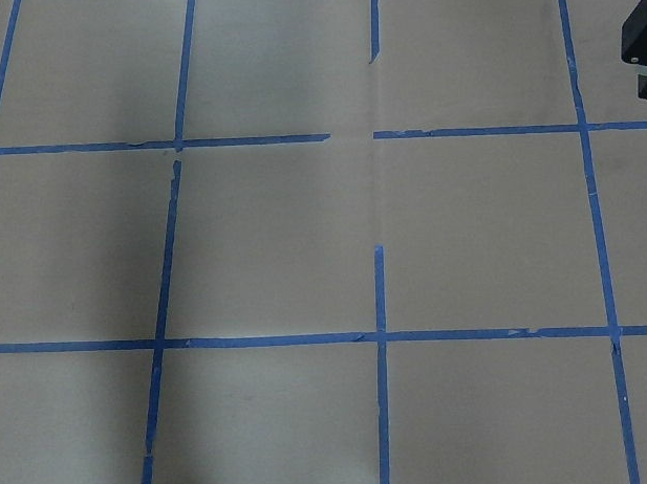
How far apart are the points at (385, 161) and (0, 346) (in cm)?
47.3
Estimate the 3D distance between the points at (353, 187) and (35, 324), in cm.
38.4
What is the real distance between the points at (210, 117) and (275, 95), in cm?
8.5
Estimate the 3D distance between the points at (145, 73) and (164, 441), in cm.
44.7
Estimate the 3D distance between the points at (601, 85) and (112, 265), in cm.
61.8
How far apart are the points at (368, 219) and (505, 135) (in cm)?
19.2
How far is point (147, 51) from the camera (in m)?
0.951
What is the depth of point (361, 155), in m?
0.872
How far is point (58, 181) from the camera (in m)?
0.879
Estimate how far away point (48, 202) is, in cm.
87.1
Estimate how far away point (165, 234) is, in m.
0.844
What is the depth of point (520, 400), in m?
0.750
